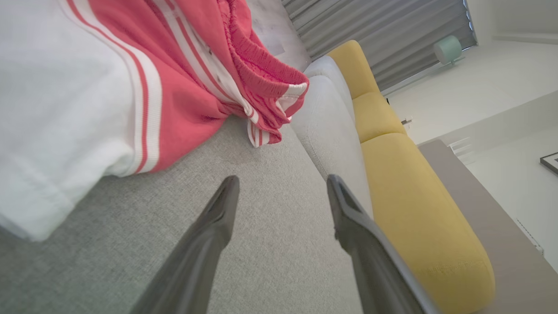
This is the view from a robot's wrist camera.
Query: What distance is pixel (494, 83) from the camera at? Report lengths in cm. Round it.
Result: About 197 centimetres.
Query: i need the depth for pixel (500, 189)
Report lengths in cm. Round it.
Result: About 139 centimetres.
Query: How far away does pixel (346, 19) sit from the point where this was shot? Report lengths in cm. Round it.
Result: About 315 centimetres.
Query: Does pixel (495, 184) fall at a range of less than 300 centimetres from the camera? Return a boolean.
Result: True
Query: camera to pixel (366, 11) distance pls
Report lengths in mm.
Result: About 3058 millimetres.
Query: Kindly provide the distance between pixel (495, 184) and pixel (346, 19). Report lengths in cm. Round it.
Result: About 278 centimetres.
